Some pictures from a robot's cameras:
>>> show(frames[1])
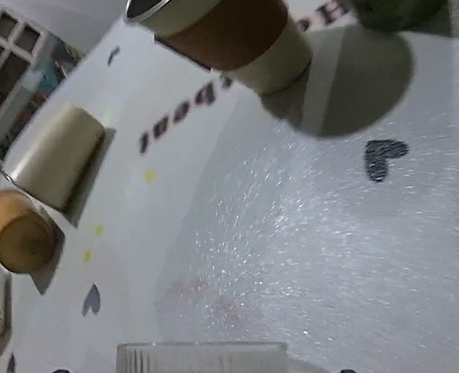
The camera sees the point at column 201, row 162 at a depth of 28.9 cm.
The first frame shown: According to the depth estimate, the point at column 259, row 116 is 26.7 cm from the camera.
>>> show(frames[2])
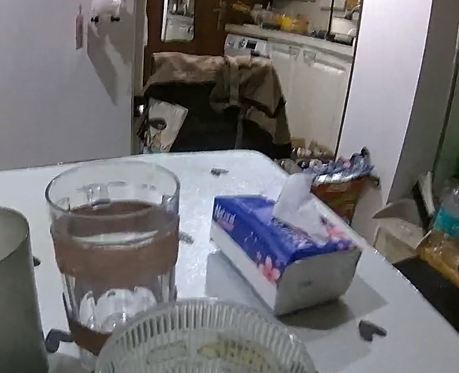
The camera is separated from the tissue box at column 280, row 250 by 30.4 cm.
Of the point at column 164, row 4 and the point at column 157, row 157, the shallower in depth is the point at column 157, row 157.
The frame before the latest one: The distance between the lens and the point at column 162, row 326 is 24.4 cm.
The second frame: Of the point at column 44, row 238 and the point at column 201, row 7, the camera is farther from the point at column 201, row 7.
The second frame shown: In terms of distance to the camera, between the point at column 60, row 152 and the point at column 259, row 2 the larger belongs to the point at column 259, row 2.
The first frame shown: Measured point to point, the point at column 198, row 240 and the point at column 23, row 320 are 28.7 cm apart.
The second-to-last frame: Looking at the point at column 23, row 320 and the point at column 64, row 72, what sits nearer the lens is the point at column 23, row 320.
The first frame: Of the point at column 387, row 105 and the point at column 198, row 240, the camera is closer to the point at column 387, row 105.
